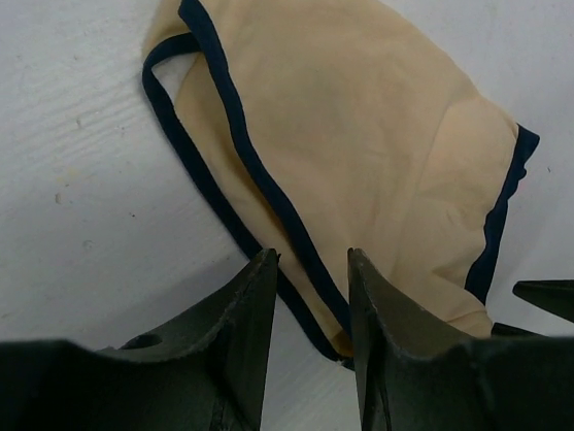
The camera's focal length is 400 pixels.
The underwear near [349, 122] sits 7 centimetres from the gripper's fingertips.
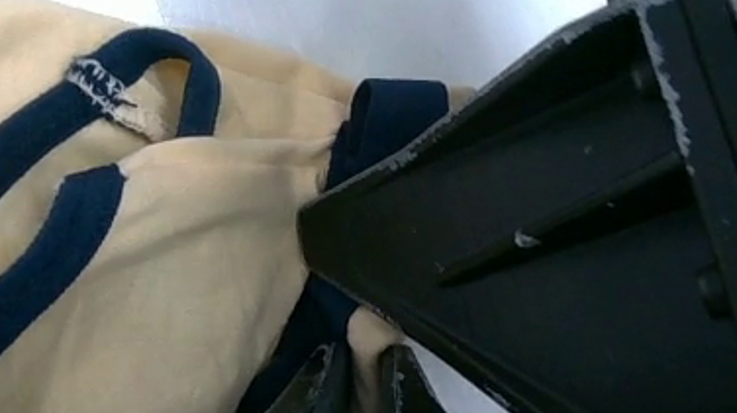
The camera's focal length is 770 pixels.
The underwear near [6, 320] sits 6 centimetres from the gripper's fingertips.
